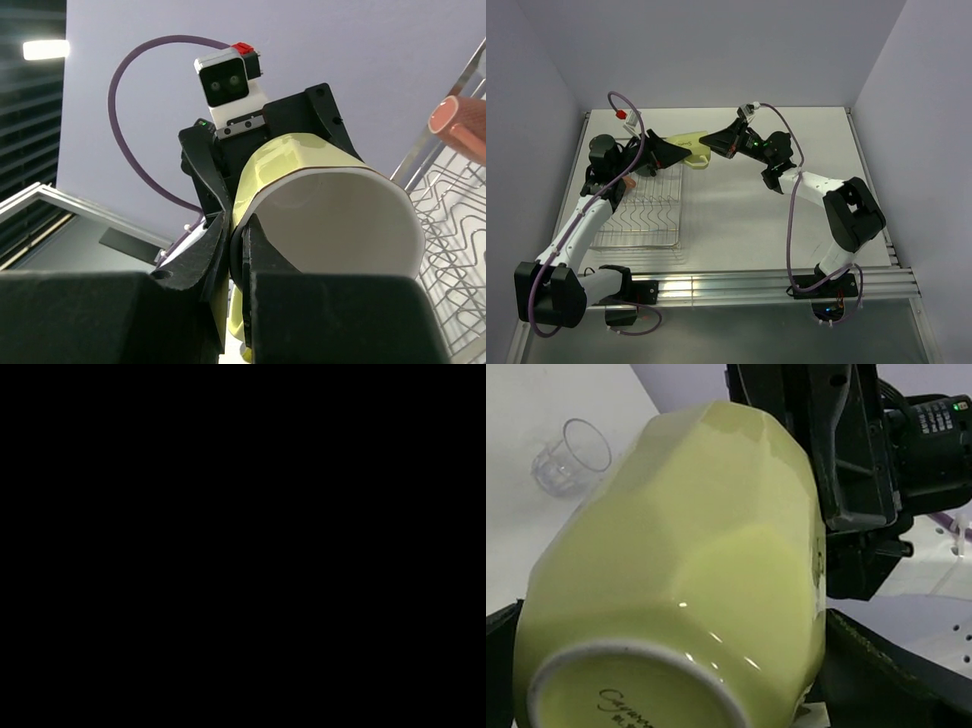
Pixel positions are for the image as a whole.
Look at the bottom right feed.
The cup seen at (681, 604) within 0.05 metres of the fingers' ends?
No
